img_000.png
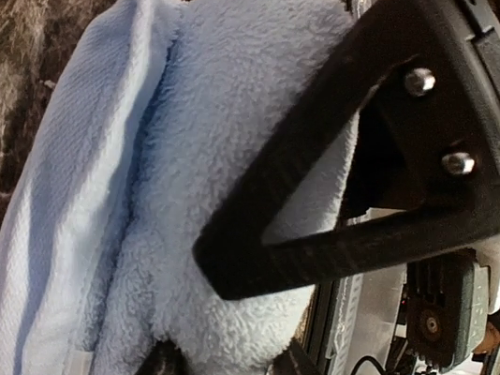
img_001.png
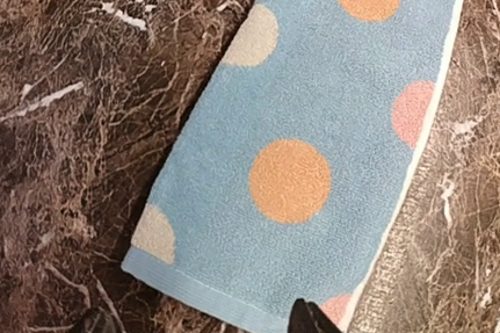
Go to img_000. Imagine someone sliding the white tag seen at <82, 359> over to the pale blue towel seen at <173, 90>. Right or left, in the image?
right

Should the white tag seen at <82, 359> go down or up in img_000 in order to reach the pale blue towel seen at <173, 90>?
up

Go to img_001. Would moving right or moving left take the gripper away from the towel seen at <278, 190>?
left

